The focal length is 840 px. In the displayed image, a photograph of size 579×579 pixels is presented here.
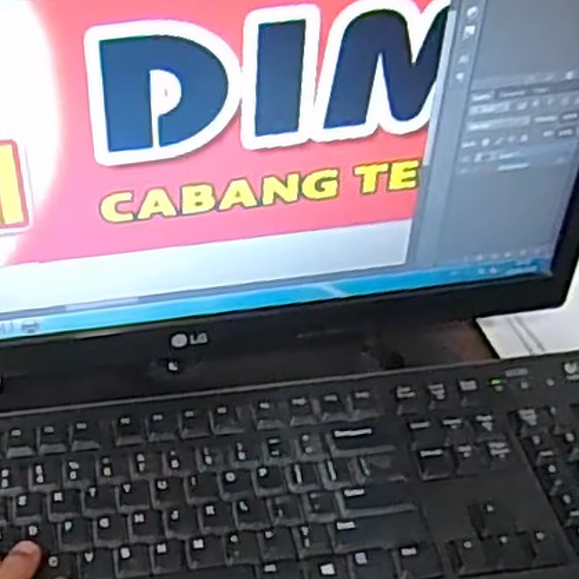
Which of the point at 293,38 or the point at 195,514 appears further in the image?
the point at 195,514

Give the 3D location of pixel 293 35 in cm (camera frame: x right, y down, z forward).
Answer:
(0.0, -11.1, 38.5)

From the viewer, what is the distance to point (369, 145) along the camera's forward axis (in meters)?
0.43

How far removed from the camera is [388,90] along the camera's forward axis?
0.41 meters

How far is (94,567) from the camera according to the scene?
0.41m

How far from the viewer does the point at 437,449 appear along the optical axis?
1.604 ft

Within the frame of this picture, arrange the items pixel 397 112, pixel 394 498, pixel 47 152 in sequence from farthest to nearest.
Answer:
pixel 394 498 → pixel 397 112 → pixel 47 152

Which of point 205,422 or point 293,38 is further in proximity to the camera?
point 205,422

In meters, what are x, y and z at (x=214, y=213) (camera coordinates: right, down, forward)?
(-0.038, -0.038, 0.425)

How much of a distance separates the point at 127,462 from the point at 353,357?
182mm

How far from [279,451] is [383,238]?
130 millimetres

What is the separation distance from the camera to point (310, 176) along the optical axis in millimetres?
428

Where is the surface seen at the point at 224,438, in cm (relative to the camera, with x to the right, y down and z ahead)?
(-3.8, 8.6, 47.9)

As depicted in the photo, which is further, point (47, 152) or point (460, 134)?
point (460, 134)

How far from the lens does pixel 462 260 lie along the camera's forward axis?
0.49m

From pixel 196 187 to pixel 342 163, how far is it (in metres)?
0.07

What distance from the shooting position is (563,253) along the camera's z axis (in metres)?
0.50

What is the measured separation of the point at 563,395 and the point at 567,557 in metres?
0.11

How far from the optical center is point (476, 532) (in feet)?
1.50

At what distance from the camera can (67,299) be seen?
0.43 metres

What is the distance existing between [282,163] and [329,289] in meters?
0.08

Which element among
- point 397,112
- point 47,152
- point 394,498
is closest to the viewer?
point 47,152

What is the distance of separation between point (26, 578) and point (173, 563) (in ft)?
0.25
